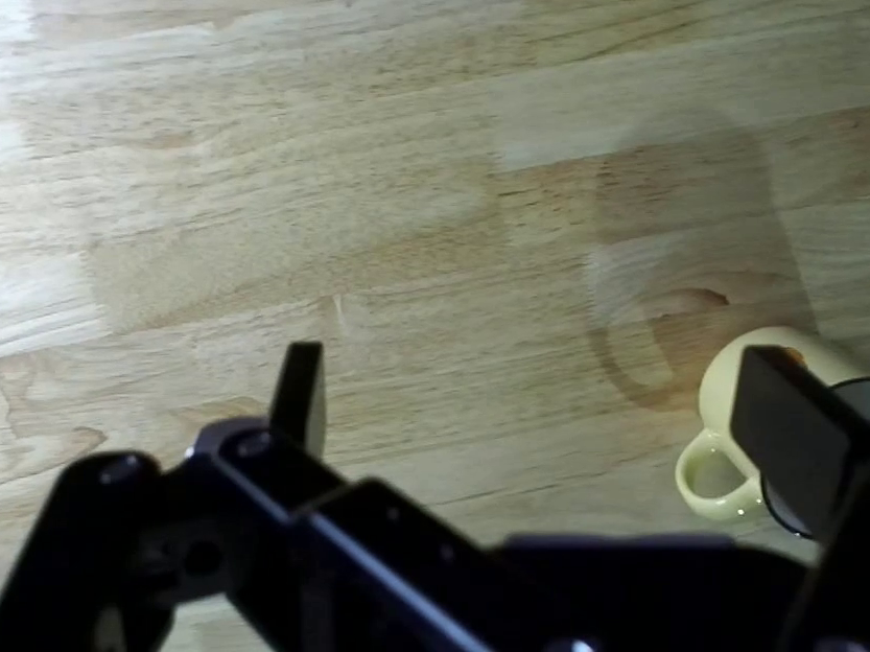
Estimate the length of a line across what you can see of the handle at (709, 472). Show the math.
True size ≈ 5.4 cm
Endpoints: (685, 448), (750, 514)
Apparent size = sqrt((750 - 685)^2 + (514 - 448)^2) = 93 px
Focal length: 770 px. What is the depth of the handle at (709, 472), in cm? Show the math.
Depth = focal length * true size / apparent size = 770 * 5.4 / 93 = 44.7 cm
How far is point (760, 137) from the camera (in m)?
0.42
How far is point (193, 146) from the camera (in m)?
0.40
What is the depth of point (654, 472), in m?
0.48
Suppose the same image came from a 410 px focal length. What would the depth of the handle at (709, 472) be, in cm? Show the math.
Depth = focal length * true size / apparent size = 410 * 5.4 / 93 = 23.8 cm
